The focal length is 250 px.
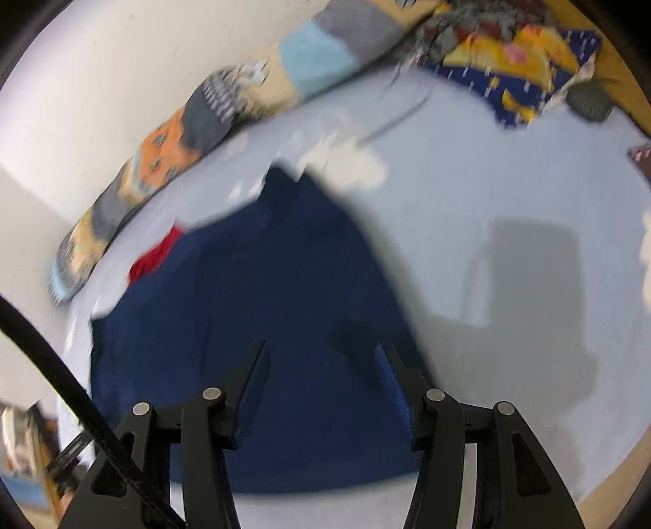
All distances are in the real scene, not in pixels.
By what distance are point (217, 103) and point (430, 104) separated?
1.398ft

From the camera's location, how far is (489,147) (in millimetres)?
188

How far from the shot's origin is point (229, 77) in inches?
16.49

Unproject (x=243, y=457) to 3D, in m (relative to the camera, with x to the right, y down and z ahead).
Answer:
(-0.061, 0.140, 0.152)

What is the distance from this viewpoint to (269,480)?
13.8 cm

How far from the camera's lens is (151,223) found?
0.491 meters

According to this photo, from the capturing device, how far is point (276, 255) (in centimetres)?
22.7

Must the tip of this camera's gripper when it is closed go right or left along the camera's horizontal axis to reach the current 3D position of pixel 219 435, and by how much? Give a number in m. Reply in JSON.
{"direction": "left", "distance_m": 0.032}

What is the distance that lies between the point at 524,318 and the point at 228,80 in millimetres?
665

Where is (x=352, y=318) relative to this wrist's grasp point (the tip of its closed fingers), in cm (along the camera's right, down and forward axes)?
(2.1, -0.9, 4.1)

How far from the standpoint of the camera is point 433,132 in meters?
0.229

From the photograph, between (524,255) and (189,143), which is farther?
(189,143)

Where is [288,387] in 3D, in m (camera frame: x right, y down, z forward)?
(-0.023, 0.077, 0.165)

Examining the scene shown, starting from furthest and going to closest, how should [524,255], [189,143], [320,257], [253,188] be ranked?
[189,143] → [253,188] → [320,257] → [524,255]

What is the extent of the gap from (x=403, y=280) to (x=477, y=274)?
54mm

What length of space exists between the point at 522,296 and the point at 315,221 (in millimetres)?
182

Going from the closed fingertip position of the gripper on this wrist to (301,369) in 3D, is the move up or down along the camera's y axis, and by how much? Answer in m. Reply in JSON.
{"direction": "down", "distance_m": 0.027}

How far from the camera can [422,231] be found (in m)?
0.181

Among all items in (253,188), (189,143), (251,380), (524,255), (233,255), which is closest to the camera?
(251,380)

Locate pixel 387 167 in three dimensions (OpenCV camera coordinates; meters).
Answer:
(0.066, -0.111, 0.229)

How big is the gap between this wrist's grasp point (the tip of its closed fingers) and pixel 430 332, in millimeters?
70

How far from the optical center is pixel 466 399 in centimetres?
11.7

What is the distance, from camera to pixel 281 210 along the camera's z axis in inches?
10.03

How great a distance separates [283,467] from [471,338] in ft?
0.507

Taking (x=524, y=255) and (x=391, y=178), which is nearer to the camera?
(x=524, y=255)

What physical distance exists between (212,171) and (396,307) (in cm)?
46.3

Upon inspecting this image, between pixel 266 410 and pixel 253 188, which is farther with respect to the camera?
pixel 253 188
